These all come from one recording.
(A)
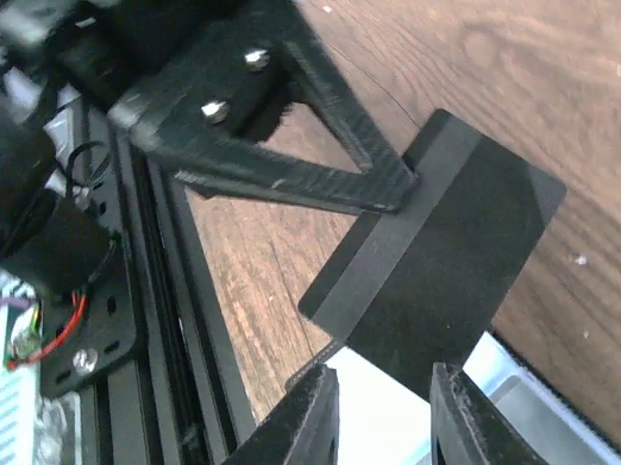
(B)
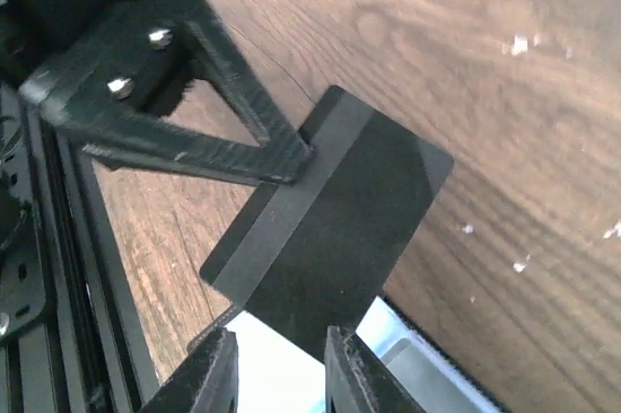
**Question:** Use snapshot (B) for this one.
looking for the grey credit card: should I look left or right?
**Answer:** right

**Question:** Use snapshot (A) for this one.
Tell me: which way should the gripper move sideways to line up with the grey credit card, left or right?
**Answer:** right

